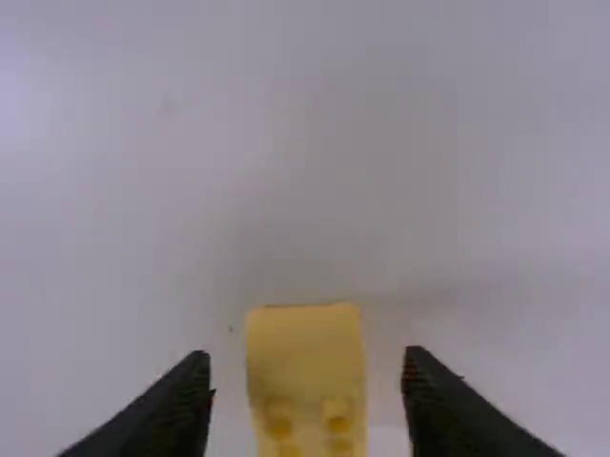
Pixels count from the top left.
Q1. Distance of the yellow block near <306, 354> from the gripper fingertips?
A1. 1.2 centimetres

